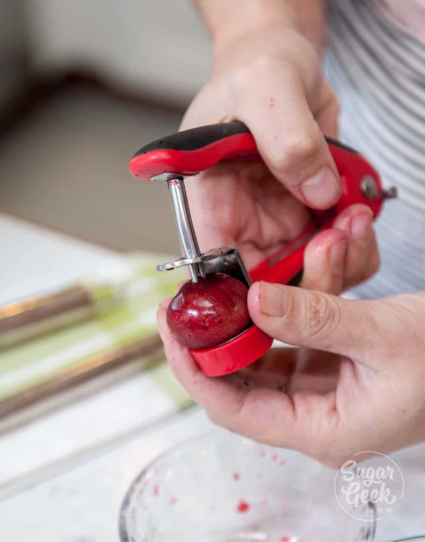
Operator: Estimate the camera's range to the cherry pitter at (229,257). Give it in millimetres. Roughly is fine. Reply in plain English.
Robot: Its depth is about 287 millimeters.
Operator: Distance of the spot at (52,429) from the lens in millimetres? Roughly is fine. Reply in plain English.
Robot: That's 358 millimeters.
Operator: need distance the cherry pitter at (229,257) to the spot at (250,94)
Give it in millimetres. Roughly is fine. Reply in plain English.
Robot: 63 millimeters or so.
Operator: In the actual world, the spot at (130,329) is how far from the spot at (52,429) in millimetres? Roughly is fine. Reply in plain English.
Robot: Approximately 67 millimeters.
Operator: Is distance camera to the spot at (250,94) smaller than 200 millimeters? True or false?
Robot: false
